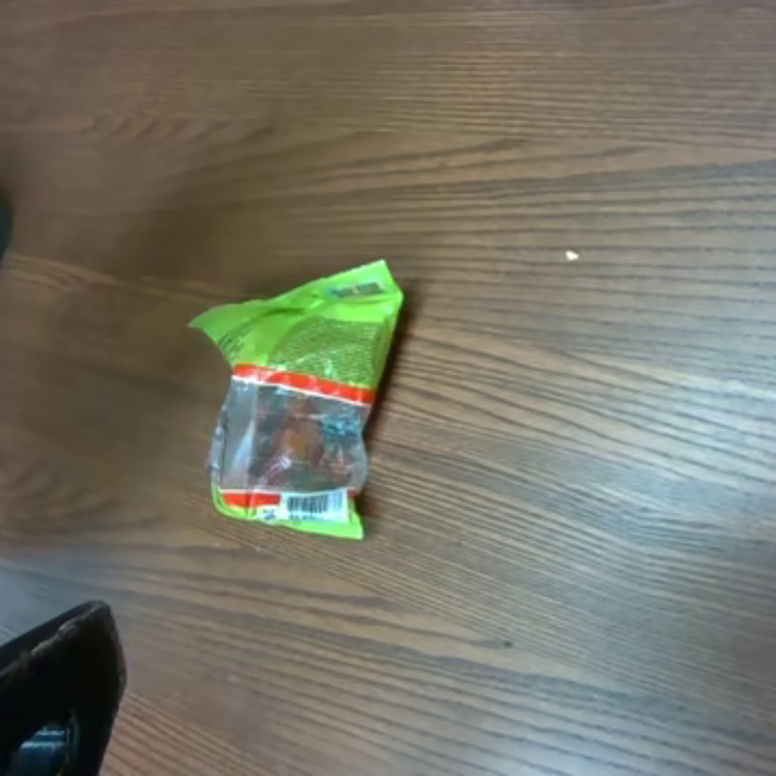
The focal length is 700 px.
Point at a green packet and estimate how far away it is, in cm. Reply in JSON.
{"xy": [300, 341], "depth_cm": 41.6}
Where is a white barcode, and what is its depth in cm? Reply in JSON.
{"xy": [320, 507], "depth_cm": 41.1}
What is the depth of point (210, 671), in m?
0.452
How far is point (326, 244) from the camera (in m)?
0.461
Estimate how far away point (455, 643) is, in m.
0.391
